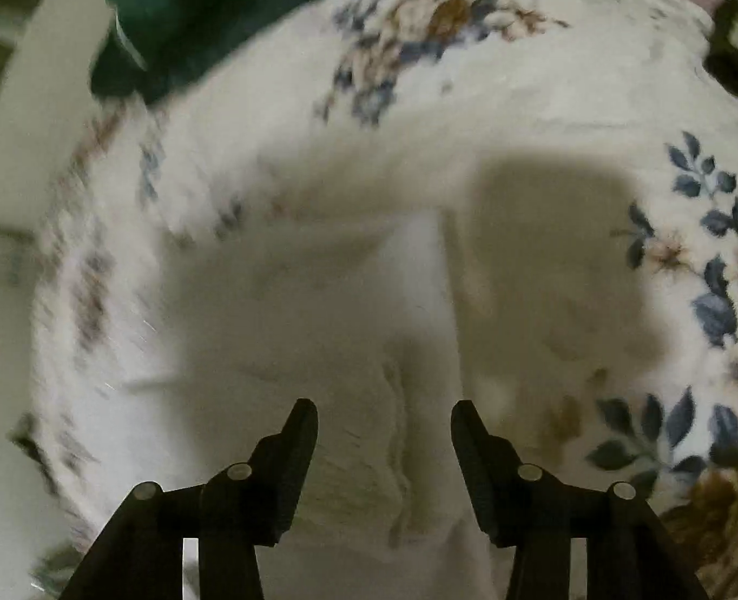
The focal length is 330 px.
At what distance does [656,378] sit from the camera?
10.9 centimetres

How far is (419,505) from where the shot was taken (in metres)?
0.14

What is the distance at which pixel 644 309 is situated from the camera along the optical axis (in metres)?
0.12

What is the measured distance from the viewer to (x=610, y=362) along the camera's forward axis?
0.399 feet

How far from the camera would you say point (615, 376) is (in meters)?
0.12

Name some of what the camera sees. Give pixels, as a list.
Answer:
- dark green cloth [180,25]

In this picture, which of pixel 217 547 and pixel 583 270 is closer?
pixel 217 547

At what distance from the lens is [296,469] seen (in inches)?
3.03

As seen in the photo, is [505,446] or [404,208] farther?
[404,208]

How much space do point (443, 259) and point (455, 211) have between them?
1.08 inches

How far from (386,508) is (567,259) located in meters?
0.15

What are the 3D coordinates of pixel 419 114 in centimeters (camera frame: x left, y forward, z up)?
(-2.9, 17.8, 11.3)

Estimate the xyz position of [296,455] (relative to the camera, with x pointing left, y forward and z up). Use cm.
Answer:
(1.9, 7.8, -4.0)

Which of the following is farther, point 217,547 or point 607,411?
point 607,411

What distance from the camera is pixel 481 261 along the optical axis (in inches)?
6.12

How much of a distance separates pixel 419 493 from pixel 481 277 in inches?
4.32

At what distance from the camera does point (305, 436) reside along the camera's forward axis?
0.09 metres

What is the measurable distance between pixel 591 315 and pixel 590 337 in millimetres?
10
